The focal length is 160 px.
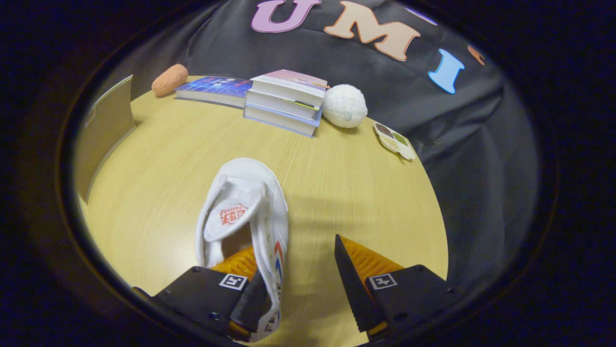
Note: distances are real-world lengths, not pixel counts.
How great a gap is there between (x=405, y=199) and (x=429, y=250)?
0.150 meters

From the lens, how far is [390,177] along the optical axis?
0.347 meters

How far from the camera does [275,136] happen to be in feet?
0.986

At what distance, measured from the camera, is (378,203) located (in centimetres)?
27.2

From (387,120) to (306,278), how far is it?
28.86 inches

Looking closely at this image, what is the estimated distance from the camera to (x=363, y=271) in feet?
0.271

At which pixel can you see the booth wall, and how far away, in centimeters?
[433, 111], 50.4 centimeters

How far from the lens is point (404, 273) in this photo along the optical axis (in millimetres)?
65

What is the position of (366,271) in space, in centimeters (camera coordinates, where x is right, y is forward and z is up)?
(3.6, 8.2, -6.8)

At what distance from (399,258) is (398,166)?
0.988 feet

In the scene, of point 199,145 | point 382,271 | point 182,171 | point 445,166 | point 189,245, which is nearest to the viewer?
point 382,271

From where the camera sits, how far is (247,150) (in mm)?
251

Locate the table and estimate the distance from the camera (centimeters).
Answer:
[336, 193], 25.4 centimeters

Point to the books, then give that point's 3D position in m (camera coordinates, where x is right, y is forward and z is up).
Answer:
(286, 101), at (-0.051, 0.282, 0.181)

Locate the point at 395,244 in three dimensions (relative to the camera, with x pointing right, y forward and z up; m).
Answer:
(0.142, 0.217, -0.125)

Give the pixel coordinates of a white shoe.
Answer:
(245,212)

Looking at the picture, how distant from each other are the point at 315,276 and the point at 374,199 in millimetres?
187

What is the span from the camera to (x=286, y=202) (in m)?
0.210

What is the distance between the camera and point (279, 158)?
0.264m

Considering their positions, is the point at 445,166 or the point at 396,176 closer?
the point at 396,176

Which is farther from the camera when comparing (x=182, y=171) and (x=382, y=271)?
(x=182, y=171)
